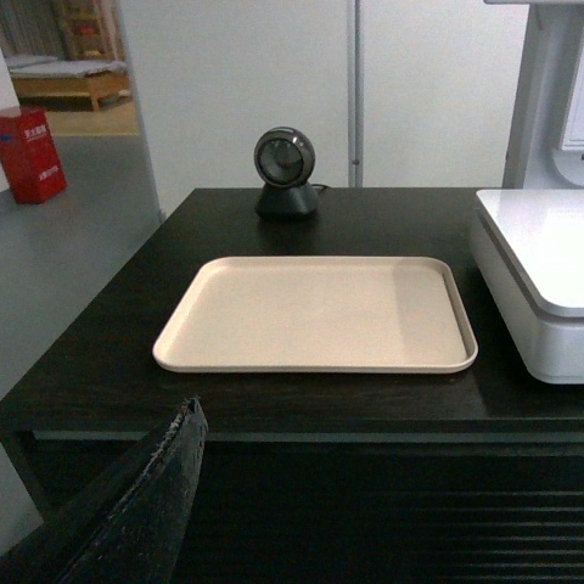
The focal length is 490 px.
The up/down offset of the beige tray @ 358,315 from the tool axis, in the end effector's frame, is 20.3 centimetres down.
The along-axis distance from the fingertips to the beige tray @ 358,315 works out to 36.2 centimetres.
